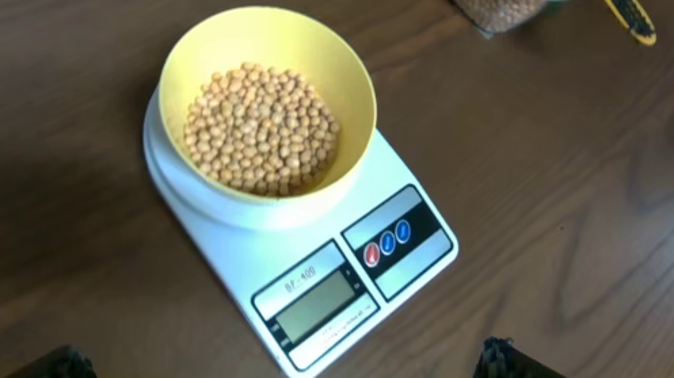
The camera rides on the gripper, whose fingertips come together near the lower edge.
find the forward offset of the scale at pixel [408, 260] from the fingertips along the gripper's pointing direction
Roughly is fine.
0.18 m in the pointing direction.
is the scale at pixel [408, 260] left of the jaws
Nope
Is the display at pixel [311, 305] within a radius of 0.13 m around the gripper fingertips?
Nope
The bowl at pixel [354, 98] — how far ahead of the fingertips along the approach axis? Roughly is fine.
I'd say 0.20 m.
Vertical offset of the bowl at pixel [354, 98] w.r.t. gripper axis, gripper frame. Roughly is fine.
Just 0.02 m up.
Tell me the sideways offset of the bowl at pixel [354, 98] relative to the end effector. Roughly is fine.
Roughly 0.04 m to the right for the bowl at pixel [354, 98].
